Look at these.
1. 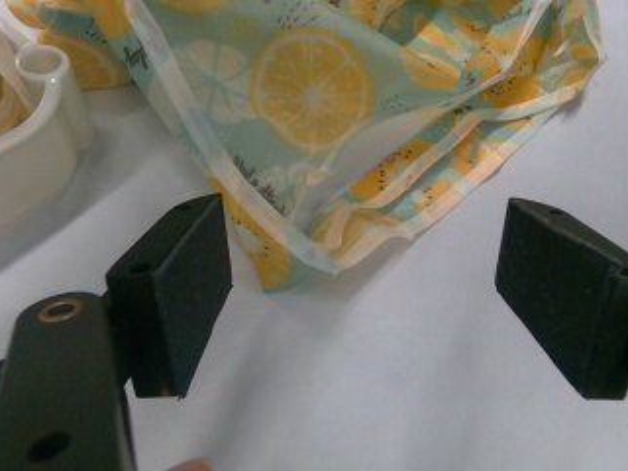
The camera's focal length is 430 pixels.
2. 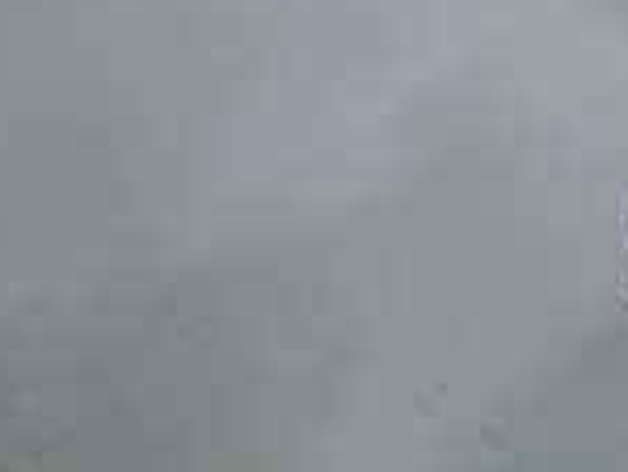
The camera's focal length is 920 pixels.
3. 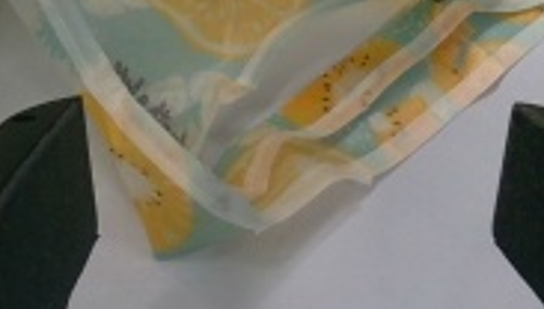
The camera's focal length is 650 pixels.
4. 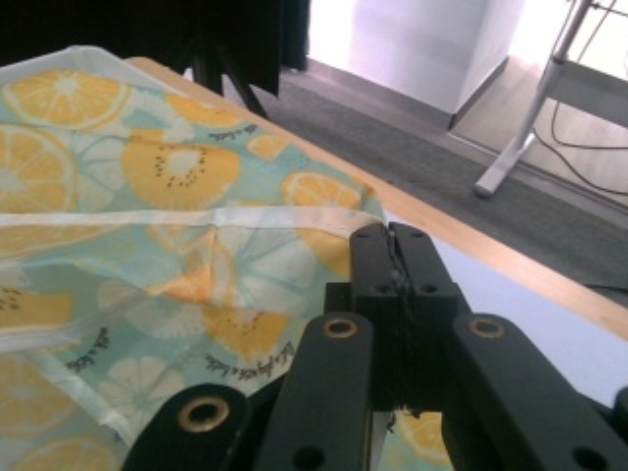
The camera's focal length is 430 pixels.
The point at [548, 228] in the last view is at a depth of 139.7 centimetres.
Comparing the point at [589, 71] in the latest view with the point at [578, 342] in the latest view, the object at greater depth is the point at [589, 71] in the latest view.
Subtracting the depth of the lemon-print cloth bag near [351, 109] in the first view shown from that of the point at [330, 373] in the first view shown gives -3.1 centimetres.
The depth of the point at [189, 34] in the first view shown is 16.9 centimetres.
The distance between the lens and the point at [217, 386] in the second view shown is 12.8 centimetres.
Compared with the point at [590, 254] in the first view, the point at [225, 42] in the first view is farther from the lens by 9.6 centimetres.
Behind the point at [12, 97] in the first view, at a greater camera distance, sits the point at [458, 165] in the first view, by 4.9 centimetres.
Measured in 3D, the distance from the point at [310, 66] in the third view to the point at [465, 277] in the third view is 7.9 centimetres.
